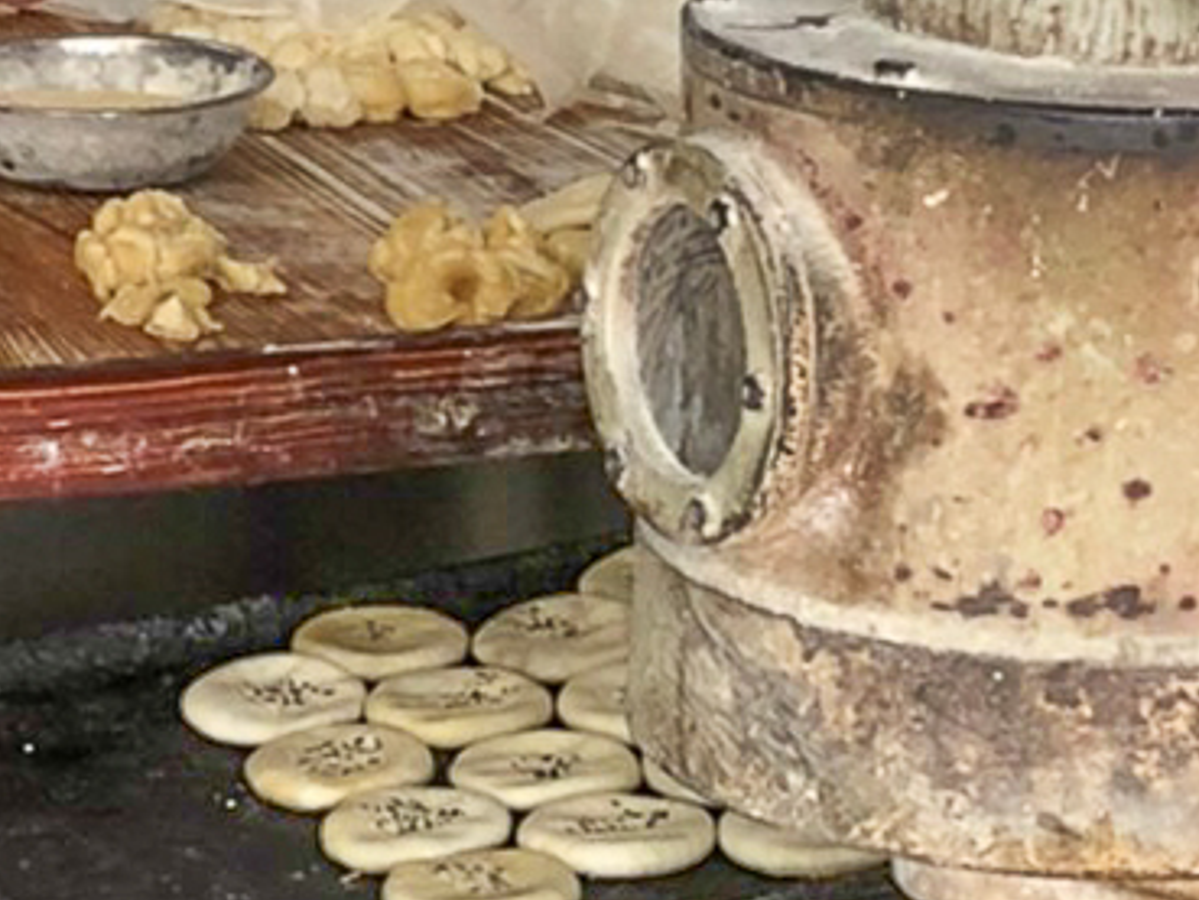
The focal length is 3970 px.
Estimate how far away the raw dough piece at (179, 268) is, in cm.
198.9
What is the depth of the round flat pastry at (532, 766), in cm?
178.4
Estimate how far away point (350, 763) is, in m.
1.769
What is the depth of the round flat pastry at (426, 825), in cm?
171.9
